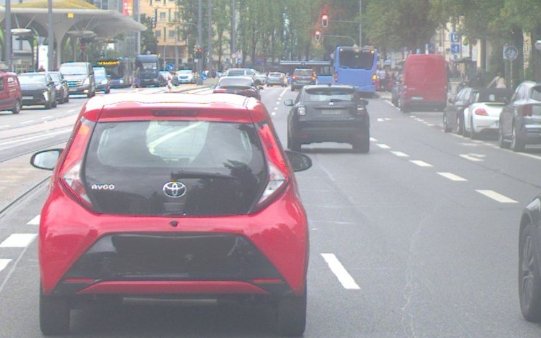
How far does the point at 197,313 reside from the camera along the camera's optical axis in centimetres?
1235

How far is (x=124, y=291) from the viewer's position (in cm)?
1181

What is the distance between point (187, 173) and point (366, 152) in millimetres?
35676

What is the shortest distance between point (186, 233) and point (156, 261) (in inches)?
9.3

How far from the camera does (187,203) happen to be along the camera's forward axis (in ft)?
39.6

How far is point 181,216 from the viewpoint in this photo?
475 inches

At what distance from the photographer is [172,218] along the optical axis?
11917mm

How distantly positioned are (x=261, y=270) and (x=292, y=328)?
1.83ft

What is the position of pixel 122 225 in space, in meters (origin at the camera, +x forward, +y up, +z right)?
(12.11, -0.31, -0.83)

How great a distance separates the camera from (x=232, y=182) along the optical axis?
1214cm

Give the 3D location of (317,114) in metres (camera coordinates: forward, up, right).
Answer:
(46.83, 1.19, 1.04)

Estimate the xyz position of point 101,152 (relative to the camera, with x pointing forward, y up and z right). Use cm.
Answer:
(1217, 10, -96)

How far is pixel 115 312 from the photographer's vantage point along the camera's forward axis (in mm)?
12475

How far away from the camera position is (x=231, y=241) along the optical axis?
12079 millimetres

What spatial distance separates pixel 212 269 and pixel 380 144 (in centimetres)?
3543

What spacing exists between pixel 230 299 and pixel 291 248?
44 cm

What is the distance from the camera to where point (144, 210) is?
12.1 metres
